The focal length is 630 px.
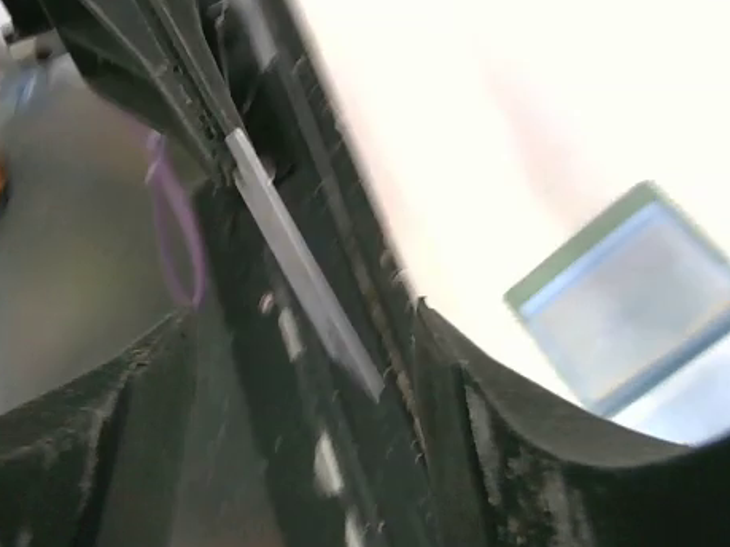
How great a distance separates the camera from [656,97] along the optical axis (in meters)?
0.345

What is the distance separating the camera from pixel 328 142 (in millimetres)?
472

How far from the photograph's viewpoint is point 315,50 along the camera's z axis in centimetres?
49.3

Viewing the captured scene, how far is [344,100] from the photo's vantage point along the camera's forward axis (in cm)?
46.9

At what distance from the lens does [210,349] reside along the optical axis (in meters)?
0.503

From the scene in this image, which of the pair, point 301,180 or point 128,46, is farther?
point 301,180

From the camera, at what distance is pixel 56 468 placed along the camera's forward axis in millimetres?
71

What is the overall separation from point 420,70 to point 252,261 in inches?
7.63

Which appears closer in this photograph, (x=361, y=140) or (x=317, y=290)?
(x=317, y=290)

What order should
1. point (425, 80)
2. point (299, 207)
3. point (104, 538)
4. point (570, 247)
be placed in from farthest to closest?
point (299, 207), point (425, 80), point (570, 247), point (104, 538)

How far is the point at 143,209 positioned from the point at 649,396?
0.455 meters

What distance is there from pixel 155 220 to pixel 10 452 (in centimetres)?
52.9

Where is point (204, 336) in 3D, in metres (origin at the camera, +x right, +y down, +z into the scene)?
(-0.132, 0.051, 0.509)

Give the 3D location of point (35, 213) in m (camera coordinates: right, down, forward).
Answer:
(-0.380, -0.068, 0.694)

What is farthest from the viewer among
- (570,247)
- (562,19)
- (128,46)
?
(562,19)

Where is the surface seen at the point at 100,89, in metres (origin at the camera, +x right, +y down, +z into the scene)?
(-0.093, -0.064, 0.210)

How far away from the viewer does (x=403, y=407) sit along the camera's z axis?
15.88 inches

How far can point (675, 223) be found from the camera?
1.073ft

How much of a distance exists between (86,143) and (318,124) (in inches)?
12.69

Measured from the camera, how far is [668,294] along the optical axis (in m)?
0.320

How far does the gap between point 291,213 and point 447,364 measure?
0.384 meters

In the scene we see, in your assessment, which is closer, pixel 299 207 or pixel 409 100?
pixel 409 100

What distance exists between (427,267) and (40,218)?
500 mm
